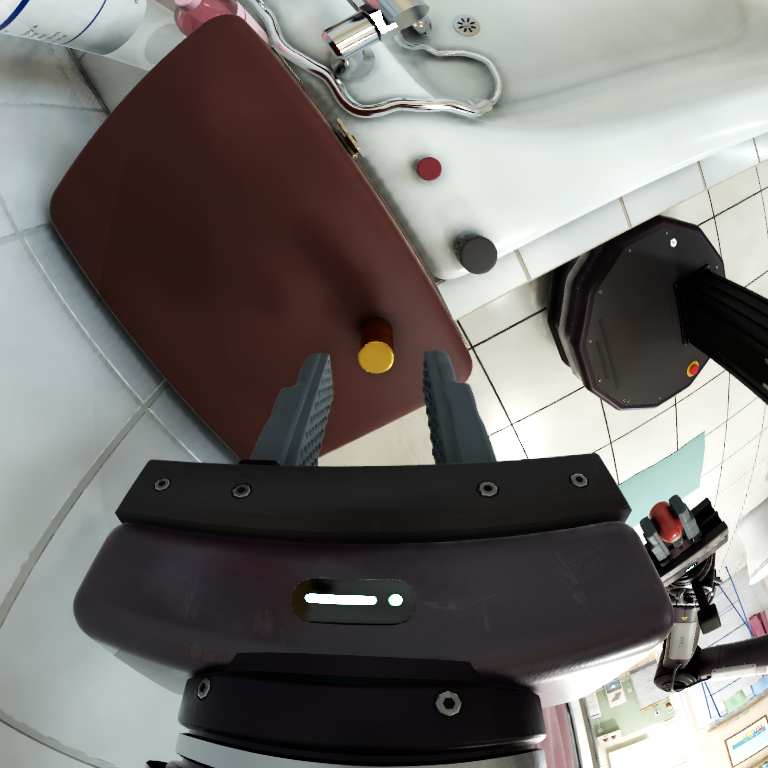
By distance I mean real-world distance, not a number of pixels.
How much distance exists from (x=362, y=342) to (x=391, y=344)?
14 mm

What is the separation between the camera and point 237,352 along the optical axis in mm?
210

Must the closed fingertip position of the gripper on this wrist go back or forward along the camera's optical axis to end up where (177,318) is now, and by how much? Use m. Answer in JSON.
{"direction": "forward", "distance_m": 0.035}

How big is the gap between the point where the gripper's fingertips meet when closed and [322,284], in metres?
0.062

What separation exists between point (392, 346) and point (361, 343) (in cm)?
1.5

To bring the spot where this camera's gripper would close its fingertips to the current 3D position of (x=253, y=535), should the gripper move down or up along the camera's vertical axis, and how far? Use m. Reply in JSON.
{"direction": "down", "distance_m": 0.034}

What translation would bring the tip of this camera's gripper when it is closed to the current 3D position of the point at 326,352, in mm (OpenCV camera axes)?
(-30, -13, 47)

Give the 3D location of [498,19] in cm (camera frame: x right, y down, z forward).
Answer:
(23.1, -73.5, 45.8)

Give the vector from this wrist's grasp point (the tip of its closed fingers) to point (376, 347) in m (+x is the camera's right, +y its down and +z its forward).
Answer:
(-0.001, -0.012, 0.008)

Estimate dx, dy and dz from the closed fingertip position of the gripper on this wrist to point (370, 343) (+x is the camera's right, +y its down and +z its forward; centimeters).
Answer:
(-0.3, -1.3, 0.7)

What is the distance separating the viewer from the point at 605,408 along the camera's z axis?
1140 mm

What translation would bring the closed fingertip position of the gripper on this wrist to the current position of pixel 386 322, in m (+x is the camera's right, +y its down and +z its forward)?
(0.004, -0.028, 0.033)

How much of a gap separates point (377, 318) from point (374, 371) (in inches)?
1.39

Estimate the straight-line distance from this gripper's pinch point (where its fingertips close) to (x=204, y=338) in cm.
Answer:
11.6

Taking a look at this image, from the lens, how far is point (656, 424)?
3.875 feet

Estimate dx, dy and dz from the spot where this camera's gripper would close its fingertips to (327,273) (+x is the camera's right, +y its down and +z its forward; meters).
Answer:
(-0.027, -0.053, 0.023)

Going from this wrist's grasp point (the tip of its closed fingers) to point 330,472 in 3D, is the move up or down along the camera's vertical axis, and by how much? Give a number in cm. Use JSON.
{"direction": "down", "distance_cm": 2.4}

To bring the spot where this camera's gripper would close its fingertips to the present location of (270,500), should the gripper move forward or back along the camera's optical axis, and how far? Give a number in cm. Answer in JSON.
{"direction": "back", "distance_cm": 9.5}

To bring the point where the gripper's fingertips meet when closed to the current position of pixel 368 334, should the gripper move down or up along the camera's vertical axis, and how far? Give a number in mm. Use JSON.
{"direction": "up", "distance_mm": 19}

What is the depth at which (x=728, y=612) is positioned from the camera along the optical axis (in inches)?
78.05
